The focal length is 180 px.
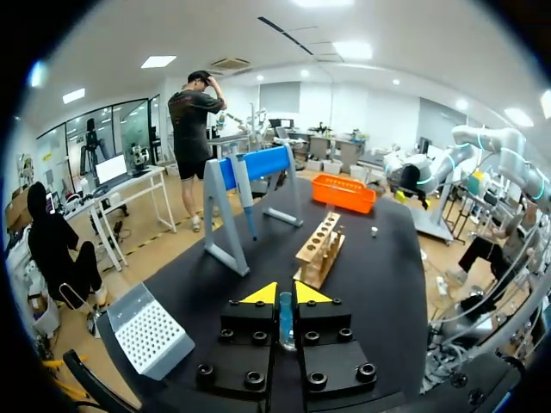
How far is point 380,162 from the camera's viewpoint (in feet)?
6.311

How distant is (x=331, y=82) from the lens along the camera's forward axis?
13.977 feet

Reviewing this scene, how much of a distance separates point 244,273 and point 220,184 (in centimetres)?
22.1

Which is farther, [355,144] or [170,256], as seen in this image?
[355,144]

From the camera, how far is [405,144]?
4.131 m

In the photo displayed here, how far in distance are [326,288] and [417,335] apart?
263mm

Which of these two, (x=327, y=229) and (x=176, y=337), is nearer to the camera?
(x=176, y=337)

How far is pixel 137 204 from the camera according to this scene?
7.823 ft

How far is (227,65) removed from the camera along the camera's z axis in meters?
3.070

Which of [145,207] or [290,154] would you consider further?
[145,207]

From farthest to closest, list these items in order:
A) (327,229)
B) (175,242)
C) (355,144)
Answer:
(355,144), (175,242), (327,229)

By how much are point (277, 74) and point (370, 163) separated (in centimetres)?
417.3

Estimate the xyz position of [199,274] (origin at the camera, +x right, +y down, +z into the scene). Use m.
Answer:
(-0.221, 0.153, 0.422)

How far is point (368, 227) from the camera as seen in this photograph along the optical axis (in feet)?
2.130

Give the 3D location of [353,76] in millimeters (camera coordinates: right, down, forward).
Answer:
(1749, -3536, 3400)

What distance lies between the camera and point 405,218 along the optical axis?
72.6 cm

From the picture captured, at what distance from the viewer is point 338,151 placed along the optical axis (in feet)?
13.072

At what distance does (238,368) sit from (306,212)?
2.261ft

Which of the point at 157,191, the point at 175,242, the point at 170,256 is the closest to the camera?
the point at 170,256

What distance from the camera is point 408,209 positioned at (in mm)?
814

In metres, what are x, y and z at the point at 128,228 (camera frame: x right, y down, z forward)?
(-2.093, 0.176, 1.794)

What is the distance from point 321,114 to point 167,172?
4.654 metres

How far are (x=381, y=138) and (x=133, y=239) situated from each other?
591.1 centimetres
